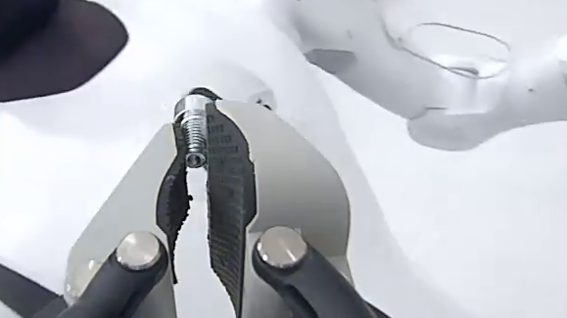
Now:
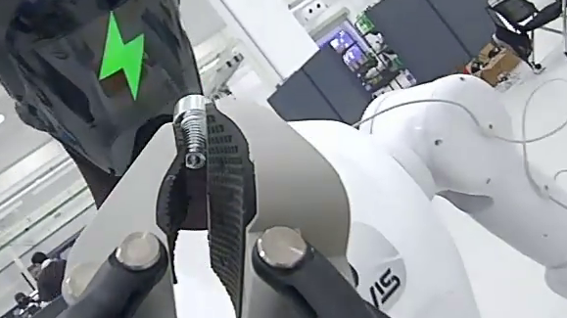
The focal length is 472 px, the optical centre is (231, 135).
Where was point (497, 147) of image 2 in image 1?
[354, 0]
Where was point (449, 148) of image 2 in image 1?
[311, 3]
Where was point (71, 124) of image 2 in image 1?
out of view
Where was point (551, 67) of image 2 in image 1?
out of view
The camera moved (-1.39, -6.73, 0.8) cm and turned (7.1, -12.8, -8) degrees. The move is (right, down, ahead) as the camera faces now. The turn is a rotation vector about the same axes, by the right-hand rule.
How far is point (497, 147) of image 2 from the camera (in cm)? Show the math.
Match in image 1: (354, 0)
Lens distortion: too large to triangulate
Estimated depth ≈ 43.3 cm
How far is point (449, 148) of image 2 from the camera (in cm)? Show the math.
Match in image 1: (311, 3)
Lens distortion: too large to triangulate
Estimated depth ≈ 42.1 cm
